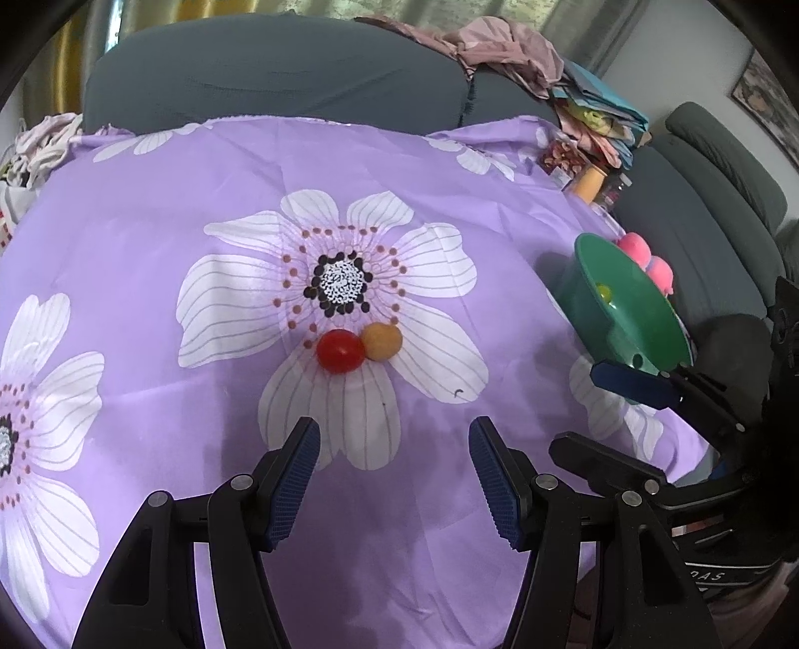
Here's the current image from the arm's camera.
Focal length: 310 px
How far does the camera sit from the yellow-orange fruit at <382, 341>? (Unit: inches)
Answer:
7.5in
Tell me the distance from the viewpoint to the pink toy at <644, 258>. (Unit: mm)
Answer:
499mm
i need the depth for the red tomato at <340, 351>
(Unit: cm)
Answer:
17.9cm
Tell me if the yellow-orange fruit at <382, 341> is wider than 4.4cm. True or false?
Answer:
False
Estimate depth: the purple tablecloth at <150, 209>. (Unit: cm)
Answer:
19.6cm
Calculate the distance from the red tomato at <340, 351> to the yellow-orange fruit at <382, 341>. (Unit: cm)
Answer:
2.7cm
